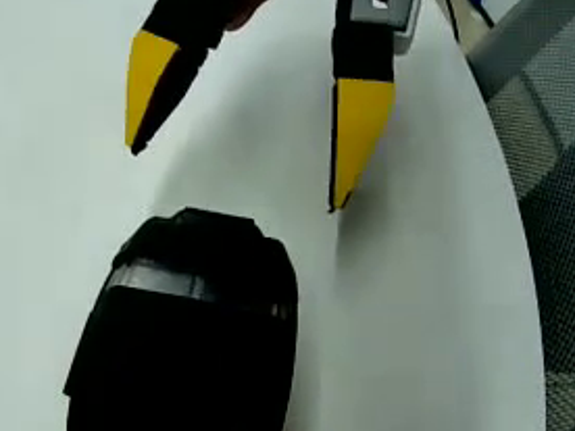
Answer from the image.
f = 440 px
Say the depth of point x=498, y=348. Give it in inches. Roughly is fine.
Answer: about 7 in
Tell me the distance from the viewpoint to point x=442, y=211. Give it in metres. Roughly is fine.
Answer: about 0.24 m
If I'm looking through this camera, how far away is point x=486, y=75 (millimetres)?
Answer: about 363 mm
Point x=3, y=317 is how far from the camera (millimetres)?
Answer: about 148 mm
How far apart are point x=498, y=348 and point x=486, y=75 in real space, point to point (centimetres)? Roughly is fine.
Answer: about 27 cm
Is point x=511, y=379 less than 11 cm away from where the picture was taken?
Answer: no
